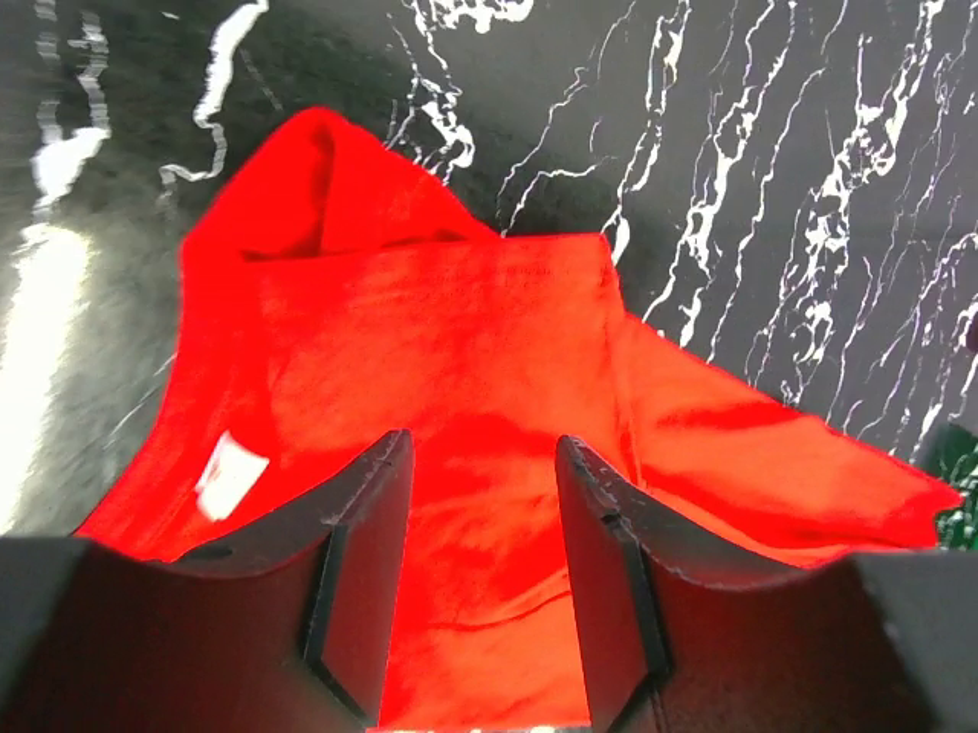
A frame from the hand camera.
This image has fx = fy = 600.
Input: Which way, right or left, must a person slide the red cloth @ <355, 309> in this image to put it in line with the gripper?
Output: Right.
Input: Straight-line distance from the fingertips of the gripper to the white label: greater than 8 cm? (Y/N)
Output: Y.
Input: Down or up: in the picture, where is the white label compared with the red cloth @ <355, 309>?
Output: Down.
Input: Does 6 cm of forward motion overshoot the red cloth @ <355, 309>, in terms of where the gripper's fingertips end up? (Y/N)
Output: N.
